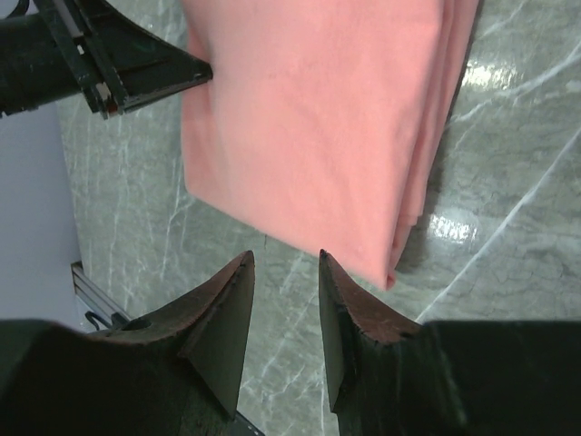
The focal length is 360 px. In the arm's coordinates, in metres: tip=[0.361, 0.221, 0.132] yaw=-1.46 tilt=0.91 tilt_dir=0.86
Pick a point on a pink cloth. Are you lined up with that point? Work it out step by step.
Pink cloth: at (311, 133)
Spot straight below the gripper: (385, 219)
Gap right in the picture ≈ -0.058 m
Gap up in the picture ≈ 0.048 m
Picture right, in the arm's axes = (cos(yaw), sin(yaw)) = (cos(-1.46), sin(-1.46)) = (0.111, -0.994)
Picture up, in the arm's axes = (-sin(yaw), cos(yaw)) = (0.994, 0.111)
Move = gap right × picture right + gap up × picture up = -0.058 × (0.111, -0.994) + 0.048 × (0.994, 0.111) = (0.041, 0.063) m
Target = tip + move = (0.361, 0.221) + (0.041, 0.063) = (0.402, 0.284) m
Distance to move = √(0.041² + 0.063²) = 0.075 m
Lined up (within 0.02 m)? 0.075 ≥ 0.02, so no
